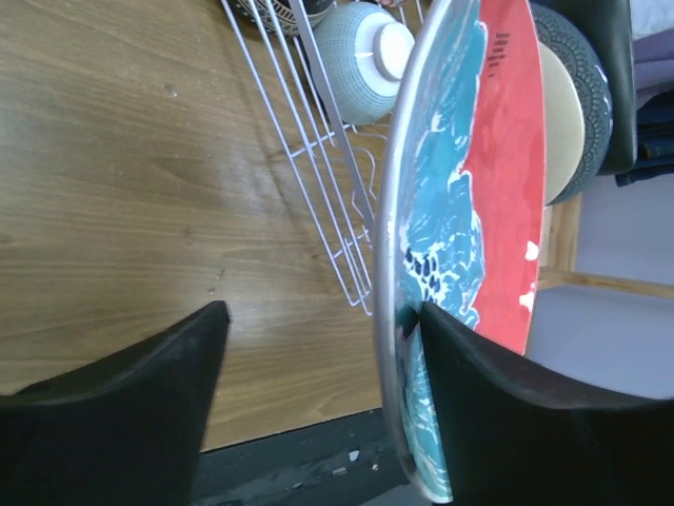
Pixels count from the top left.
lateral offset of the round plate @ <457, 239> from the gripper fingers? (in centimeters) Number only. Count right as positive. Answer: 5.9
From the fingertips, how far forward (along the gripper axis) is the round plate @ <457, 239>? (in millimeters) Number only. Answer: 44
